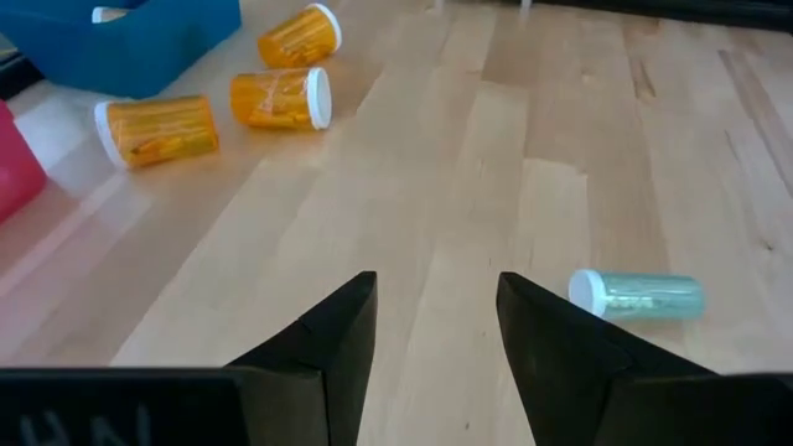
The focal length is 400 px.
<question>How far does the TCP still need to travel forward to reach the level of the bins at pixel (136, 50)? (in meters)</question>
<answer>0.250 m</answer>
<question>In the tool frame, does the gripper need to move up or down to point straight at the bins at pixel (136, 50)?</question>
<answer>Up</answer>
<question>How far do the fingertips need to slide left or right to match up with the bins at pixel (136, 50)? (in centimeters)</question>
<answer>Left: 22.2 cm</answer>
